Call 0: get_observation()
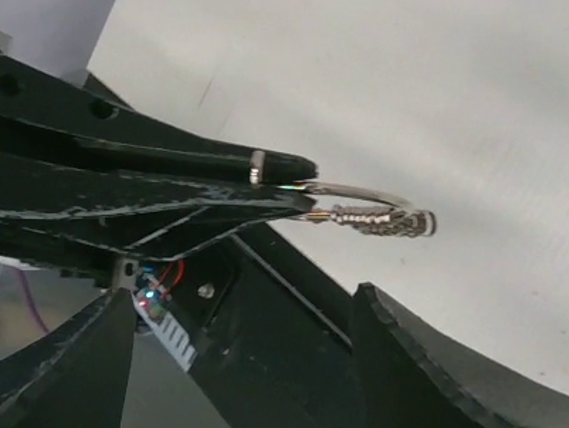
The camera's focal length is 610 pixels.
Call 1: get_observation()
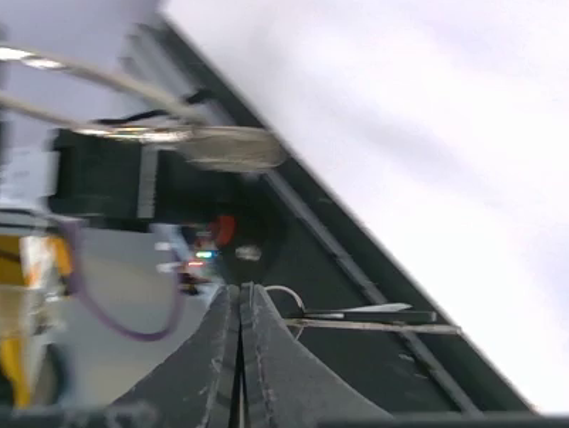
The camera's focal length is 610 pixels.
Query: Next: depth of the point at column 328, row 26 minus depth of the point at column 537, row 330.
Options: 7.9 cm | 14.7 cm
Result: 14.7 cm
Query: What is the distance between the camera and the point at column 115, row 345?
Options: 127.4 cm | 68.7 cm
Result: 68.7 cm
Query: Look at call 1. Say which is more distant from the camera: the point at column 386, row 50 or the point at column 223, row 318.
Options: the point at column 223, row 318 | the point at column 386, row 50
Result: the point at column 386, row 50
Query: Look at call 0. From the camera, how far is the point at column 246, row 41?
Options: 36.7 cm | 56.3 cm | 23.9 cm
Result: 56.3 cm
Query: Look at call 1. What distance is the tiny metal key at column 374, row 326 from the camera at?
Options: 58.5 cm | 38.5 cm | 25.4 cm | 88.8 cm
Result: 38.5 cm
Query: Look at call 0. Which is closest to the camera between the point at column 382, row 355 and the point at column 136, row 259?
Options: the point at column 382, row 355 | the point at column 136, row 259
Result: the point at column 382, row 355
